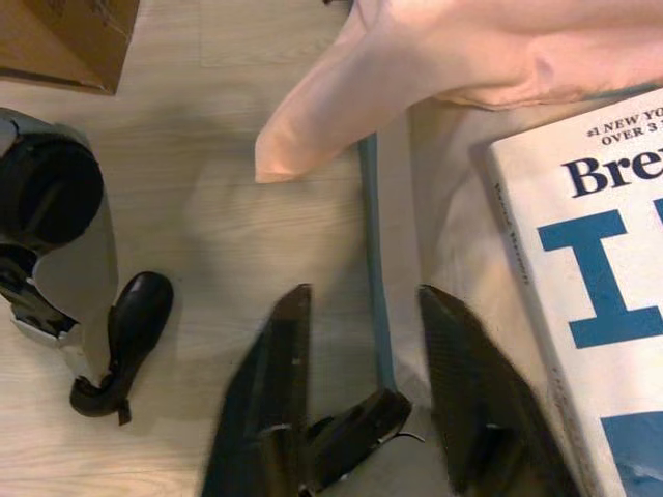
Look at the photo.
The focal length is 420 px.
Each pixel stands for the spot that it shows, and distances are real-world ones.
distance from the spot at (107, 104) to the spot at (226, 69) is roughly 201 mm
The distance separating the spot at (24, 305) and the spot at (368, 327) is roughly 420 mm.
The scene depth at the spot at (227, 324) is 622 mm.
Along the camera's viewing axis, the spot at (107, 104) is 682 mm out.
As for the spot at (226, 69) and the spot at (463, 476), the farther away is the spot at (226, 69).
